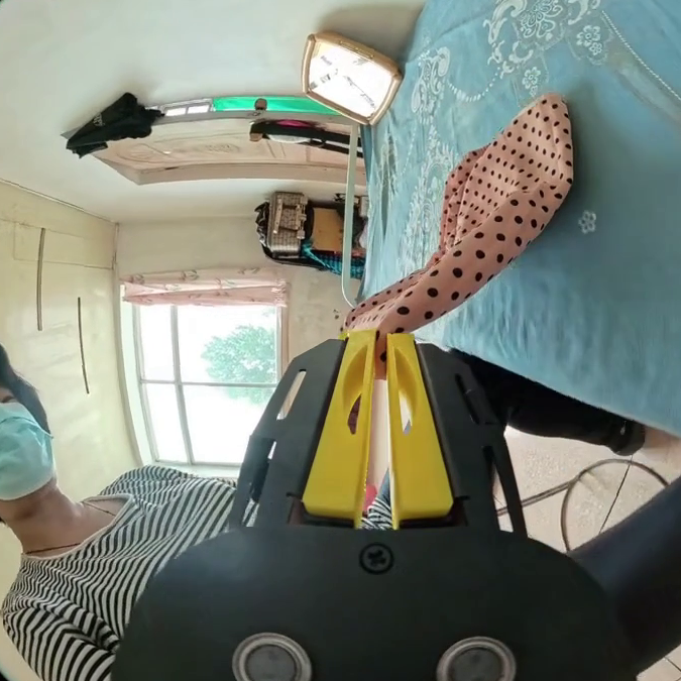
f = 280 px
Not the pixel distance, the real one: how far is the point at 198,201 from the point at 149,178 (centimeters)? About 72.8cm apart.
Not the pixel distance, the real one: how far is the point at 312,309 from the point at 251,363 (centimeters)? About 122.7cm apart.
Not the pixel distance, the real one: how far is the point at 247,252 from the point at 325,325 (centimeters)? About 139.2cm apart.
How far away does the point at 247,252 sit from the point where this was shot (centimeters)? It's 349.8cm away.
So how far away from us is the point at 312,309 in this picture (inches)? Its depth is about 145.4in.
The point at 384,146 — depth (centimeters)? 100.2cm, roughly.
